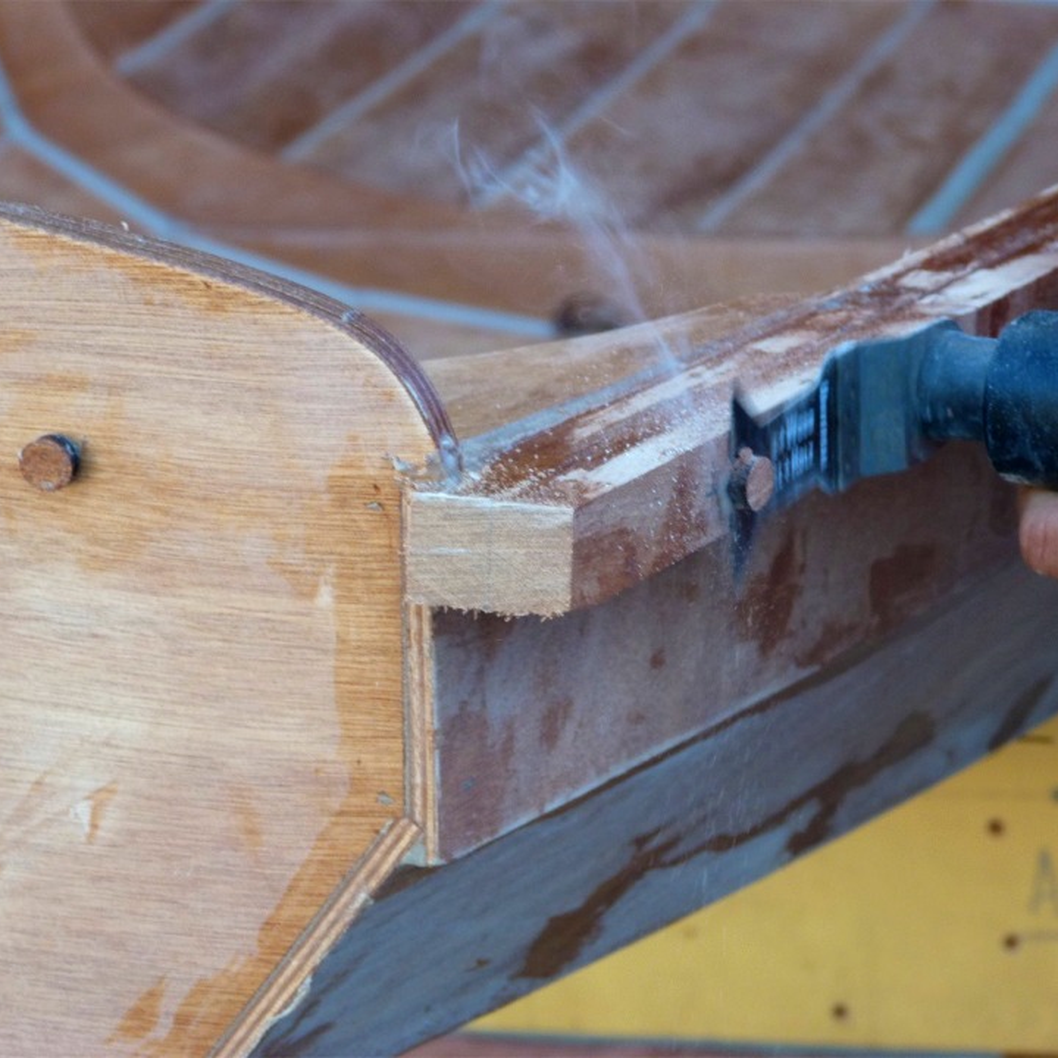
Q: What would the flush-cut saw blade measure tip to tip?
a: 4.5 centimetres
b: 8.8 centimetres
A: b
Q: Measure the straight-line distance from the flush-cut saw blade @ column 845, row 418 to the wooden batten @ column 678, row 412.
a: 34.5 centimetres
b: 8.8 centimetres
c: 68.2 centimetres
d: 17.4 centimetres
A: b
